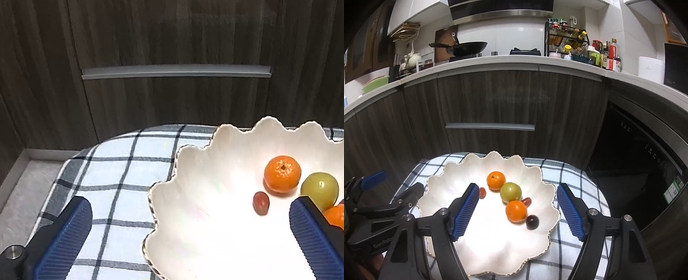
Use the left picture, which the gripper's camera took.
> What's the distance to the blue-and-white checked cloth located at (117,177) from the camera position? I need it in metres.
The blue-and-white checked cloth located at (117,177) sits about 0.347m away.
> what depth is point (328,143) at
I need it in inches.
I'd estimate 11.5in.
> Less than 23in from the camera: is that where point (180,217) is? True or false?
True.
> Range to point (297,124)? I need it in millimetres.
The camera is 829mm from point (297,124).
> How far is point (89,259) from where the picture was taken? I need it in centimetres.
Roughly 25.3cm from the viewpoint.
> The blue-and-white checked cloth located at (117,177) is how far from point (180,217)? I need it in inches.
Roughly 4.9in.
